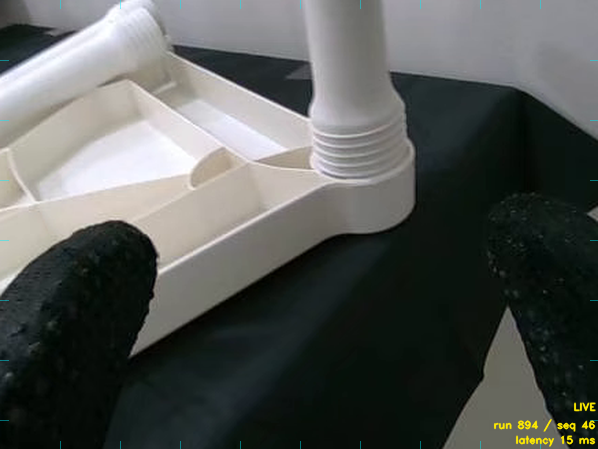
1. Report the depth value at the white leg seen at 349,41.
Depth: 24.5 centimeters.
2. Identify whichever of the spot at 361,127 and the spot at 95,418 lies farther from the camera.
The spot at 361,127 is farther.
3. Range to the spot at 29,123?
Maybe 42.9 centimeters.
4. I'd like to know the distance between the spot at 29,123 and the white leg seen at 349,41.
Close to 29.9 centimeters.
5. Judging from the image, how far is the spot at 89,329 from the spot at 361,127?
Around 21.2 centimeters.
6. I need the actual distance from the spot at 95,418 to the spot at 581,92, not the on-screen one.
Best guess: 38.9 centimeters.
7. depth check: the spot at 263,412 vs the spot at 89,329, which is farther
That's the spot at 263,412.
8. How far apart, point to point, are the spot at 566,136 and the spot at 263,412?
Around 28.6 centimeters.
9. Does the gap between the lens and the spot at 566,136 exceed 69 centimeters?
no
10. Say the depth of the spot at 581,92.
The spot at 581,92 sits about 37.5 centimeters away.
